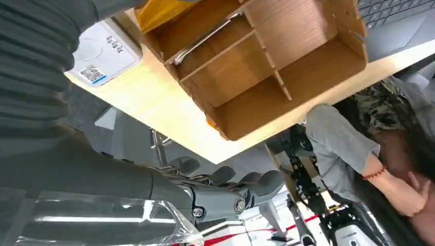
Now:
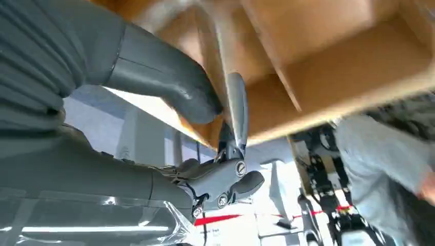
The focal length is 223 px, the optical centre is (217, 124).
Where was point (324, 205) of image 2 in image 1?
[313, 207]
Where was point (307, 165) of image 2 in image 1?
[291, 172]
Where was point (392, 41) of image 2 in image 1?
[340, 51]
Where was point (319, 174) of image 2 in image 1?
[303, 178]
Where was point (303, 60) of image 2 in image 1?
[285, 70]
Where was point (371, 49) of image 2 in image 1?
[329, 58]
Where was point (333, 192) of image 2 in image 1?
[319, 194]
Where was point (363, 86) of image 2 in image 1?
[329, 82]
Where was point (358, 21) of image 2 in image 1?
[317, 41]
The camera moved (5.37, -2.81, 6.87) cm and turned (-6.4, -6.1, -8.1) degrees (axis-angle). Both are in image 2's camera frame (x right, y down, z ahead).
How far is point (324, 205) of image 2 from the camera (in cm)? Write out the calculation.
In image 1: (313, 207)
Lens distortion: small
With the camera's turn undone = (313, 207) rotated by (6.4, 6.1, 8.1) degrees = (327, 197)
Disparity in y = 197 - 205 = -8 px, too small to triangulate
Depth ≈ 158.8 cm
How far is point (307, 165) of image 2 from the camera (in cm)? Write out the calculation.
In image 1: (291, 172)
Lens distortion: small
With the camera's turn undone = (291, 172) rotated by (6.4, 6.1, 8.1) degrees = (310, 160)
Disparity in y = 160 - 165 = -5 px, too small to triangulate
Depth ≈ 181.2 cm
